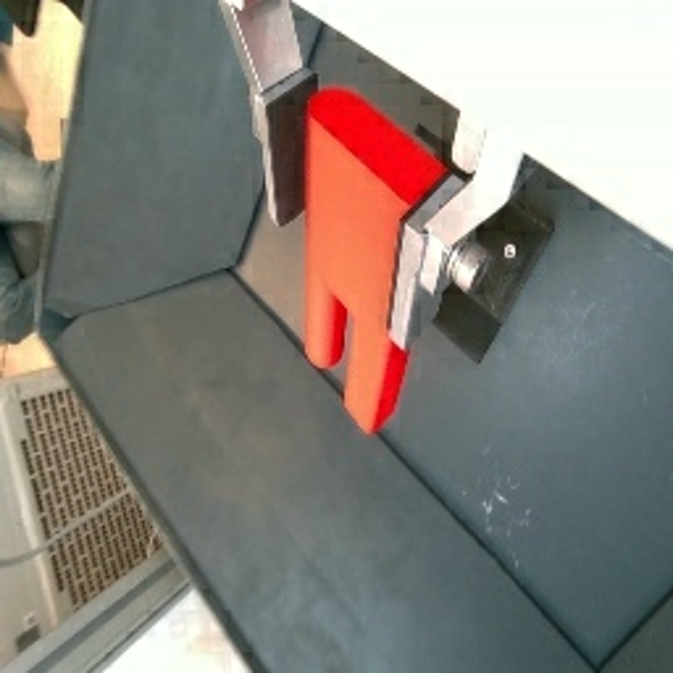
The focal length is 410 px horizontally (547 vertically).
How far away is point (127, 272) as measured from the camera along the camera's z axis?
1.670 feet

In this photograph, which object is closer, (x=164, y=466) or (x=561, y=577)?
(x=561, y=577)

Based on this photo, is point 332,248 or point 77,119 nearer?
point 332,248

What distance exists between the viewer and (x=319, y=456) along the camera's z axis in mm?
442

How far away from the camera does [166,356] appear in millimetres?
492

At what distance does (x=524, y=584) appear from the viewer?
15.65 inches

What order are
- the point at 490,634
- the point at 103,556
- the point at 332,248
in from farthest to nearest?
the point at 103,556, the point at 490,634, the point at 332,248

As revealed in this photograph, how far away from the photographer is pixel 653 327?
328 mm

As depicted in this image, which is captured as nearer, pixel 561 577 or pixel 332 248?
pixel 332 248

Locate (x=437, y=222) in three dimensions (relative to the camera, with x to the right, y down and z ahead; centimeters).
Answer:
(2.6, -2.0, 9.7)

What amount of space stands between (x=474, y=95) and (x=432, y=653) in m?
0.396

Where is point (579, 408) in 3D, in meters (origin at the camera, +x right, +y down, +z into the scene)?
(0.221, 0.048, 0.359)

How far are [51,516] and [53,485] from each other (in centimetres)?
5.1

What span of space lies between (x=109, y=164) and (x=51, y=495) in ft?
2.306

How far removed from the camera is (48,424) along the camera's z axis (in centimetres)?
93.3

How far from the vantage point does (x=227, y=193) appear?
48.9 cm

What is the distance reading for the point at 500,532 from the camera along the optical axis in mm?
404

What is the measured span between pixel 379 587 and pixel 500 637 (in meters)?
0.115

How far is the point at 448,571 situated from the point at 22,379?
972 mm

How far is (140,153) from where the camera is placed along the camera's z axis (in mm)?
458

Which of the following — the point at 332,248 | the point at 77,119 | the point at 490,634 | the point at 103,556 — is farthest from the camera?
the point at 103,556

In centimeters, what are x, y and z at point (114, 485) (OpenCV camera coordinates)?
(-53.0, 27.6, 100.5)

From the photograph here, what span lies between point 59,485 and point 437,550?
88.1 cm
